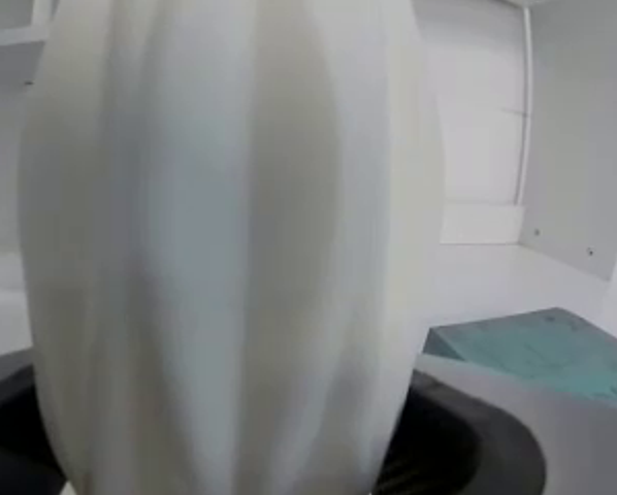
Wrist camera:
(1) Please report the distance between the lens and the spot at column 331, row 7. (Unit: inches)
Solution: I'd estimate 2.4in.
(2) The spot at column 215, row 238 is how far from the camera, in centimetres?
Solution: Close to 6.1cm.
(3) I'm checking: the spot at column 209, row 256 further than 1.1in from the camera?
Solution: Yes.
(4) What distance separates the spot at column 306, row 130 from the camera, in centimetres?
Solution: Approximately 6.3cm.
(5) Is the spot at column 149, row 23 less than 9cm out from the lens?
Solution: Yes.
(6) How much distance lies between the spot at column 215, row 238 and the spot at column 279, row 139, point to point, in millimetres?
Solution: Roughly 24mm.
